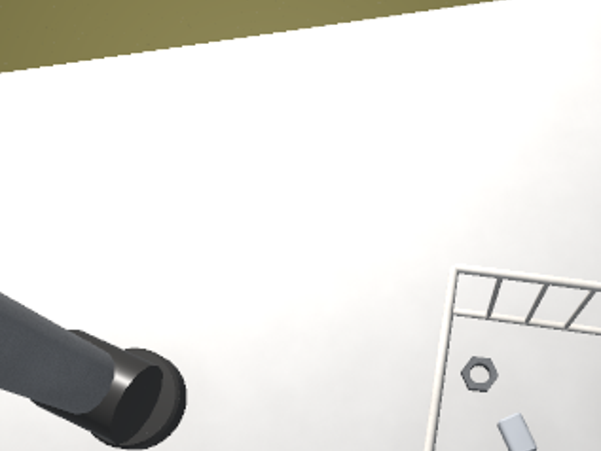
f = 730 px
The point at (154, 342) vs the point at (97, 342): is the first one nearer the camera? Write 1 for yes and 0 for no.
0
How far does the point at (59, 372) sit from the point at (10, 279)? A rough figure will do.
Approx. 39 cm.
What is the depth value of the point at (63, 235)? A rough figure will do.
Approx. 102 cm.
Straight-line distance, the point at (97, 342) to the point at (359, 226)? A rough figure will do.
Approx. 35 cm.
